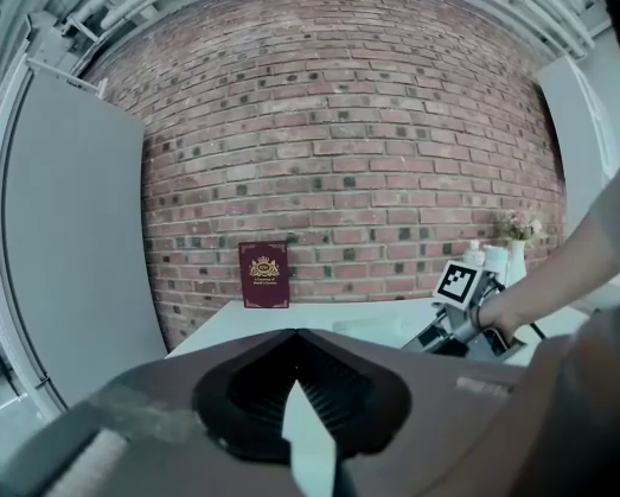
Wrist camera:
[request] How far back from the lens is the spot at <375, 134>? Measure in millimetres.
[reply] I'd estimate 516 millimeters.
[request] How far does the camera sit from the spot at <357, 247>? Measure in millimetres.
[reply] It's 581 millimeters away.
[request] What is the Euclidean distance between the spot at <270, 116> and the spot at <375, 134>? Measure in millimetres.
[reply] Around 360 millimeters.
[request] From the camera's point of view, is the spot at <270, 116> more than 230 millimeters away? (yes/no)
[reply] yes
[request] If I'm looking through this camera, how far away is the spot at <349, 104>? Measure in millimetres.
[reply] 500 millimeters or so.
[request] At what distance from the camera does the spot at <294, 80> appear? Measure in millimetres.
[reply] The depth is 484 millimeters.
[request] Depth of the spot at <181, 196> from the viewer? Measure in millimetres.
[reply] It's 565 millimeters away.
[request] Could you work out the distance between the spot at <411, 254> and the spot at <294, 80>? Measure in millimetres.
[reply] Approximately 742 millimeters.
